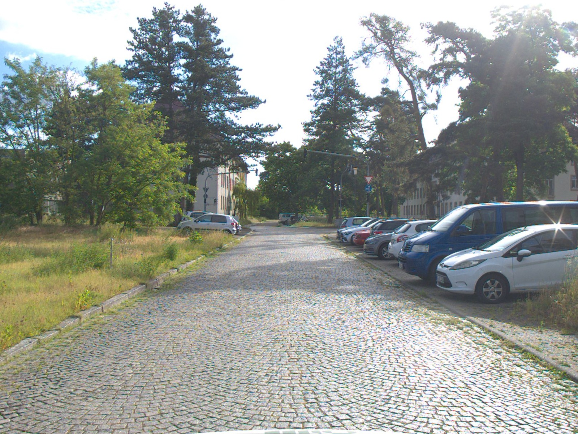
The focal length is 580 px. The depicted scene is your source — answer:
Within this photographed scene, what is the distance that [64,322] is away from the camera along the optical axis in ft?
26.6

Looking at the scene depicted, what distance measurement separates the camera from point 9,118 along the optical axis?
3228 centimetres

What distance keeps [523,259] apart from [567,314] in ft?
7.49

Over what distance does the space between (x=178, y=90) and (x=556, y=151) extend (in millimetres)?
32232

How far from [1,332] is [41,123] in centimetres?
3013

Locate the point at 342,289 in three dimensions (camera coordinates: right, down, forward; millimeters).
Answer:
(1166, 1500, 12698)

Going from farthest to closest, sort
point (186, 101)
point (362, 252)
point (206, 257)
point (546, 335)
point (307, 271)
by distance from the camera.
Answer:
point (186, 101) > point (362, 252) > point (206, 257) > point (307, 271) > point (546, 335)

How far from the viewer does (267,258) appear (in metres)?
21.0

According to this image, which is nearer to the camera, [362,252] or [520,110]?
[362,252]

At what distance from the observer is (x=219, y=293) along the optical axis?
1155 cm

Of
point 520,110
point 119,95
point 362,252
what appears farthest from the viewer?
point 520,110

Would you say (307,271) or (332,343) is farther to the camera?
(307,271)

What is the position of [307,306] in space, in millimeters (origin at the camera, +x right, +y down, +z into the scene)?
(323, 1483, 10109)

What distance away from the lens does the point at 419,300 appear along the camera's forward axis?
38.7 feet

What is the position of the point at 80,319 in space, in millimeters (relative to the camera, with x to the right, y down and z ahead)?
(-3017, 1412, 8386)

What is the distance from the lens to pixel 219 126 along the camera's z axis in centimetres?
5547

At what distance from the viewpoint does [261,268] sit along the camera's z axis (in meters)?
16.7

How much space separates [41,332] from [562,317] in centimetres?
775

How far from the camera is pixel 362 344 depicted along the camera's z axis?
7.11m

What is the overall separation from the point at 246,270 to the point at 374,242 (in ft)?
25.5

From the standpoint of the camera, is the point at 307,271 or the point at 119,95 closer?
the point at 307,271

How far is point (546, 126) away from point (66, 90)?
30.7 m

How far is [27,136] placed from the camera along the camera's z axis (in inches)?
1327
